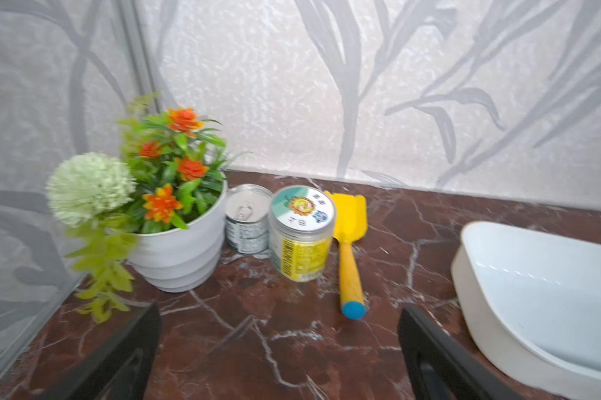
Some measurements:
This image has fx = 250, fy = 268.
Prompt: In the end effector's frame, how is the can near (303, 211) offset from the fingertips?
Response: Right: 3.0cm, then down: 7.8cm, then forward: 18.6cm.

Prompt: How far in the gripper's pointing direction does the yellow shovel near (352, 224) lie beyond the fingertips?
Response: Roughly 25.0cm.

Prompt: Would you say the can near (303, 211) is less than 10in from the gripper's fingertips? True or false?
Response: True.

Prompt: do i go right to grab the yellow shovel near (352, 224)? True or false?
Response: True.

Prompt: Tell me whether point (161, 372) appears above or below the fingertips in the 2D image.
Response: Below.

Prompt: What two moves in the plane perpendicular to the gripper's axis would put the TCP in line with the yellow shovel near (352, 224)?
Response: Right: 11.5cm, then down: 14.5cm.

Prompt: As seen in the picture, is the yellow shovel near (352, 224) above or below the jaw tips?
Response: Above.

